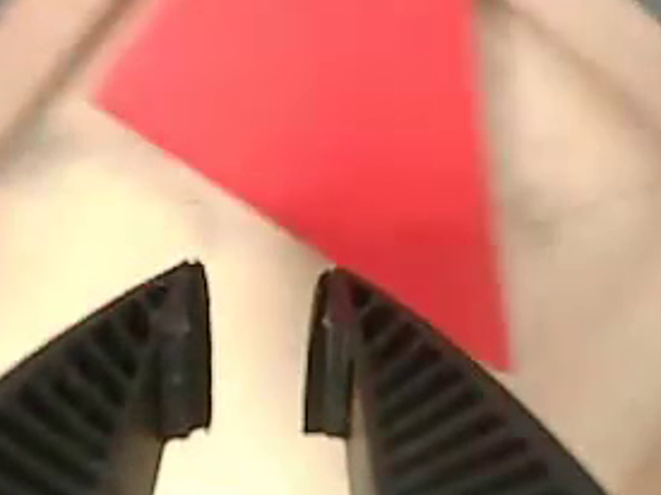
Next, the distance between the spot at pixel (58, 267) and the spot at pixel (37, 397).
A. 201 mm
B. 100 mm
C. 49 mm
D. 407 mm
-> C
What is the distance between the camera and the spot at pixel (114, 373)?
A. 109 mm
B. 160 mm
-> A
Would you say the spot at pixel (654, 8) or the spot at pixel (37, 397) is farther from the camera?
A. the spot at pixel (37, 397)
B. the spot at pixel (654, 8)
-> B
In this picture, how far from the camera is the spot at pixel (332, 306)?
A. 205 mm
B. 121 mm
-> B
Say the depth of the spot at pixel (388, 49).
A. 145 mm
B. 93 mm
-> A
